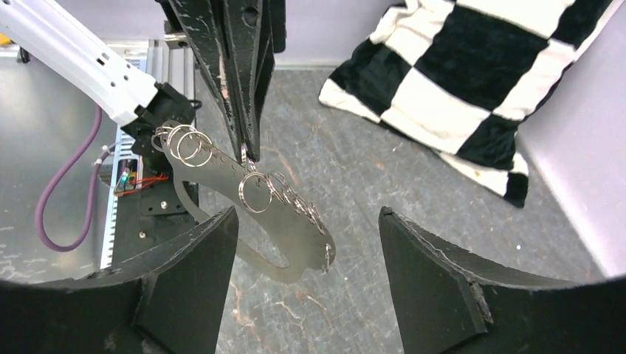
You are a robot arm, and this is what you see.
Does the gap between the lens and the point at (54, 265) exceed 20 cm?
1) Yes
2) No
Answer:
1
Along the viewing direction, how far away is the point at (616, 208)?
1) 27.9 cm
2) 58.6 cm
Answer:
2
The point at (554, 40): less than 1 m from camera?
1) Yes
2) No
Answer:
1
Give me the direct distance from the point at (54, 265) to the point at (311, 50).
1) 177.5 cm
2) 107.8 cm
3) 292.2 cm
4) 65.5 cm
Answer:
4
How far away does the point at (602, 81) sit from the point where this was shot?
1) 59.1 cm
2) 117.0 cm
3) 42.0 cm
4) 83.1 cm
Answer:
1
